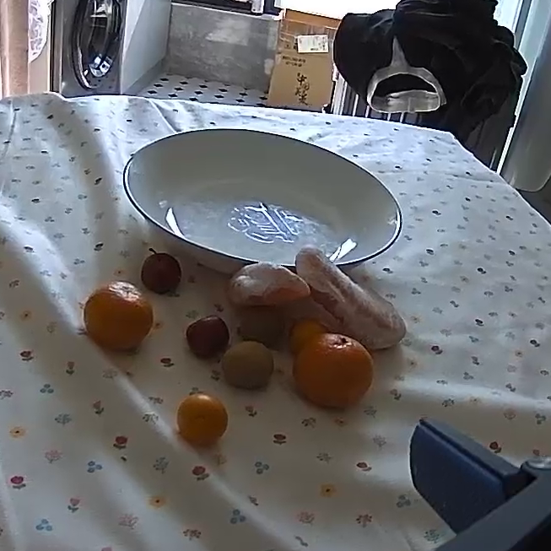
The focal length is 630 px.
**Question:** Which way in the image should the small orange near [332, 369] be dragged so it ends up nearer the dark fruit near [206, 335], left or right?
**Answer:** Left

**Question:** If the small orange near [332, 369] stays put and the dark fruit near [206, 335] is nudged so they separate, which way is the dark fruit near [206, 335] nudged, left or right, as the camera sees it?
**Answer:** Left

